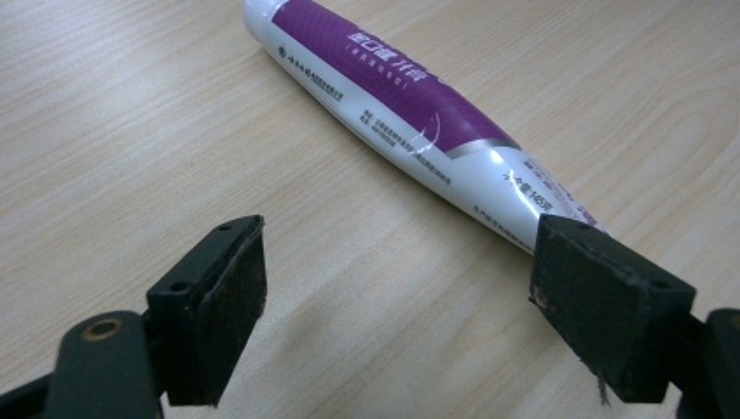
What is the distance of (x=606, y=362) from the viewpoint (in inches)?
2.73

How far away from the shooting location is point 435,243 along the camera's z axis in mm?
136

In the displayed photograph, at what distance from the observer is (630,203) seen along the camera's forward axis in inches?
5.60

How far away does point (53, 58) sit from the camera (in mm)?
187

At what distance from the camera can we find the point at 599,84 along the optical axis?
6.82 inches

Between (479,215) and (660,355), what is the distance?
7.0 cm

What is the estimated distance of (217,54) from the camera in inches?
7.36

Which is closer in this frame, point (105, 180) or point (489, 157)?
point (489, 157)

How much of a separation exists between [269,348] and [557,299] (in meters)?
0.085

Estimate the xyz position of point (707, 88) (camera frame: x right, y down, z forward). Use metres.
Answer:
(0.154, -0.055, 0.171)

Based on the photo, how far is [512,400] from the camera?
0.111m

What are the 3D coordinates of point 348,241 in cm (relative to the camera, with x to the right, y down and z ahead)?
(-0.8, 1.1, 13.7)

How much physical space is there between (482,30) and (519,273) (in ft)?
0.427

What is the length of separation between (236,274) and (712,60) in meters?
0.233

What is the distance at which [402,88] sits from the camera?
138 millimetres

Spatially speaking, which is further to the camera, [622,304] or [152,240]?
[152,240]
